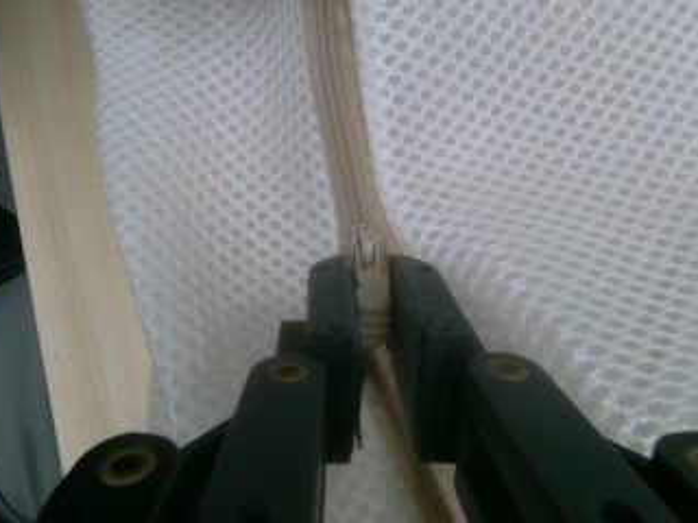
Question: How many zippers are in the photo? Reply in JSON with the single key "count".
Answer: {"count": 1}

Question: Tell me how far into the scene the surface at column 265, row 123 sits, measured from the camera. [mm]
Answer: From where the picture was taken, the surface at column 265, row 123 is about 134 millimeters away.

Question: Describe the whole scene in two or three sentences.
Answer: A dark two-fingered gripper is holding the beige pull of a zipper sewn into white mesh fabric. The fabric lies over a pale wooden surface, which shows along the left side. Beyond the wood, at the far left edge, there is a darker grey area.

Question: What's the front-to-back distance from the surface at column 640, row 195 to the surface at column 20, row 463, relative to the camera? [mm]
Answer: Seen from the camera, the surface at column 20, row 463 lies further off than the surface at column 640, row 195 by about 58 millimeters.

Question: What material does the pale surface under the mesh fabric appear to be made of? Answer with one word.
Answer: Wood

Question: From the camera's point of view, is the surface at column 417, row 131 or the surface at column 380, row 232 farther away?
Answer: When the surface at column 380, row 232 and the surface at column 417, row 131 are compared by camera distance, the farther is the surface at column 417, row 131.

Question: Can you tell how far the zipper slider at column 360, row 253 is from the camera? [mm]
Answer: Measured from the camera, the zipper slider at column 360, row 253 is 99 millimeters away.

